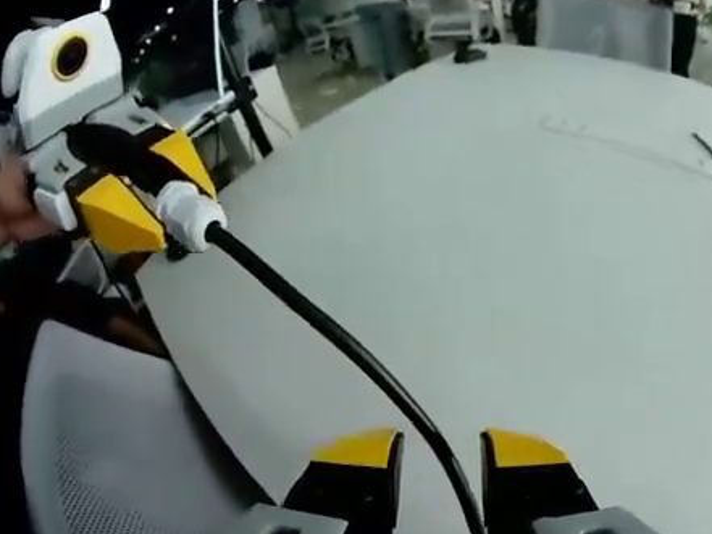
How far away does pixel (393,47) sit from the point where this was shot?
I'd say 3.074 metres.
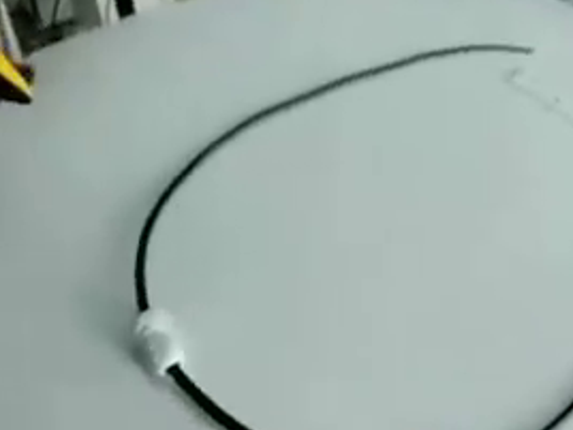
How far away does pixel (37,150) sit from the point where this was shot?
I'd say 0.347 metres.
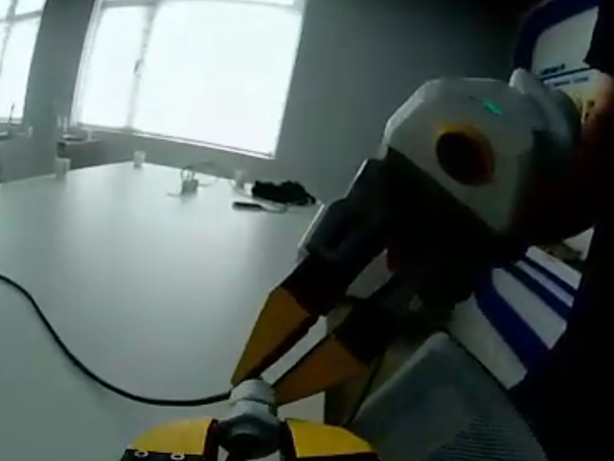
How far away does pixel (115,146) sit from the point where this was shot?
I'd say 2.581 metres.
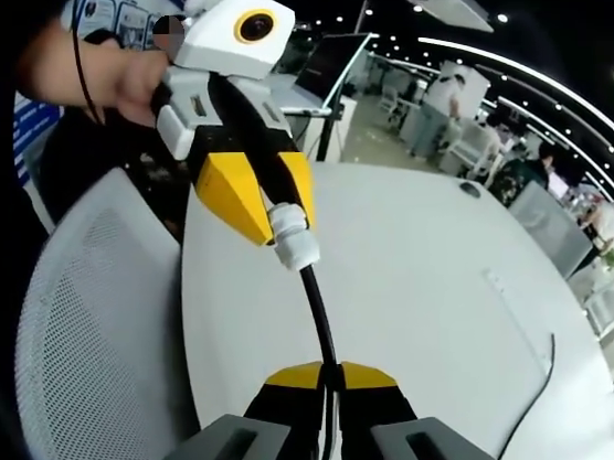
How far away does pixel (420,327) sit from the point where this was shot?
I'd say 0.295 metres.
